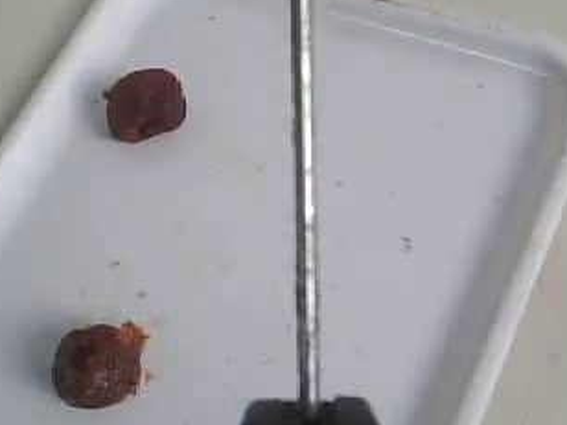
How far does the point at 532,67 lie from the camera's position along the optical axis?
0.31 metres

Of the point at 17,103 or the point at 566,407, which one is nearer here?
the point at 566,407

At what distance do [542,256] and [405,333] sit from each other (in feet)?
0.16

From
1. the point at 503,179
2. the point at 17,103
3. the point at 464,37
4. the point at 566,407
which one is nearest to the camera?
the point at 566,407

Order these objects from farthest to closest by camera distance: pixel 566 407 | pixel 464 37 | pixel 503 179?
pixel 464 37 → pixel 503 179 → pixel 566 407

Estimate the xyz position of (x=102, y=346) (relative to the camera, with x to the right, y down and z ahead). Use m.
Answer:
(-0.055, 0.041, 0.277)

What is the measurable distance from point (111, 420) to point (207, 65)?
0.442 ft

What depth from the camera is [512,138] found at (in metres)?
0.30

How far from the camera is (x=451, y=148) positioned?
305 mm

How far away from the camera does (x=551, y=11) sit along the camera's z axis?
12.73 inches

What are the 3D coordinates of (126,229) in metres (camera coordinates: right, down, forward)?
(-0.055, 0.006, 0.315)

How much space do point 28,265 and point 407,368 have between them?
0.14 meters

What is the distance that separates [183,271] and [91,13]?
12.2cm

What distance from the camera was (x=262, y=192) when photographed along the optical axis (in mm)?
311

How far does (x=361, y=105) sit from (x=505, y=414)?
0.384 feet

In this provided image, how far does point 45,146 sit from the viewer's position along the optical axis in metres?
0.34

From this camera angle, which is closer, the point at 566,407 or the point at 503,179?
the point at 566,407

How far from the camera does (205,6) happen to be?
354 mm

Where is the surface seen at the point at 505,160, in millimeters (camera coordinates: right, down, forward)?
(73, -17, 299)

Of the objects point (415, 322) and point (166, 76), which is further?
point (166, 76)

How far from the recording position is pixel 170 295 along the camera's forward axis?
301 millimetres

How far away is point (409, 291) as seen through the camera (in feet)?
0.94

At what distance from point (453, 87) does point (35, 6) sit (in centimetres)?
17.5
